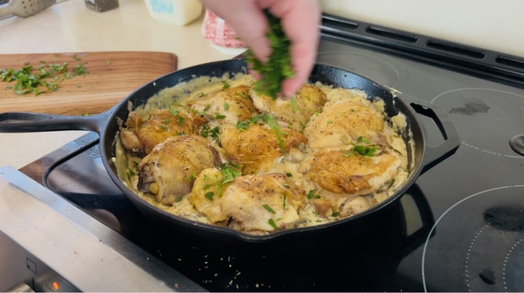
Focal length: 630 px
Checking the skillet handle near (x=442, y=126) against the skillet rim, the farther from the camera turns out to be the skillet handle.
As for the browned chicken skin near (x=248, y=200) and point (x=336, y=140), the farther away is point (x=336, y=140).
The browned chicken skin near (x=248, y=200) lies at a distance from the skillet handle near (x=442, y=126) of about 8.8 inches.
Along the camera's viewing axis, point (x=498, y=4) is 33.9 inches out.
